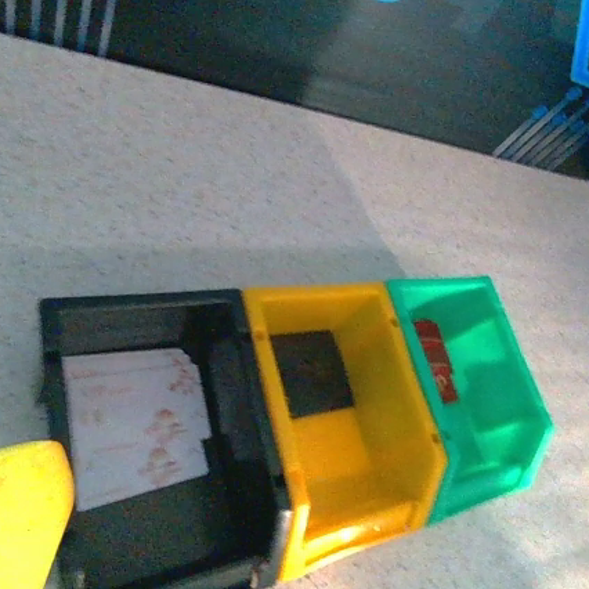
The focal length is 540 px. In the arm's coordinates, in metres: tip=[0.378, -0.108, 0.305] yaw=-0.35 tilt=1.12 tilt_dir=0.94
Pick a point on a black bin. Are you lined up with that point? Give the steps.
Black bin: at (194, 542)
Spot straight below the gripper: (88, 574)
Error right in the image ≈ 0.059 m
Error up in the image ≈ 0.020 m
Image right, in the arm's axes = (cos(yaw), sin(yaw)) = (cos(-0.35), sin(-0.35)) = (0.939, -0.343)
Image up, in the arm's axes = (-sin(yaw), cos(yaw)) = (0.343, 0.939)
Move = error right · image right + error up · image up = 0.059 · (0.939, -0.343) + 0.020 · (0.343, 0.939) = (0.062, -0.001) m
Target = tip + move = (0.378, -0.108) + (0.062, -0.001) = (0.440, -0.109) m
Distance to move = √(0.062² + (-0.001)²) = 0.062 m
Lined up (within 0.02 m)? 0.062 ≥ 0.02, so no
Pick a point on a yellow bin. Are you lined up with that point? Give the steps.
Yellow bin: at (365, 462)
Spot straight below the gripper: (88, 574)
Error right in the image ≈ 0.187 m
Error up in the image ≈ 0.088 m
Image right, in the arm's axes = (cos(yaw), sin(yaw)) = (cos(-0.35), sin(-0.35)) = (0.939, -0.343)
Image up, in the arm's axes = (-sin(yaw), cos(yaw)) = (0.343, 0.939)
Move = error right · image right + error up · image up = 0.187 · (0.939, -0.343) + 0.088 · (0.343, 0.939) = (0.206, 0.018) m
Target = tip + move = (0.378, -0.108) + (0.206, 0.018) = (0.584, -0.090) m
Distance to move = √(0.206² + 0.018²) = 0.207 m
Lined up (within 0.02 m)? 0.207 ≥ 0.02, so no
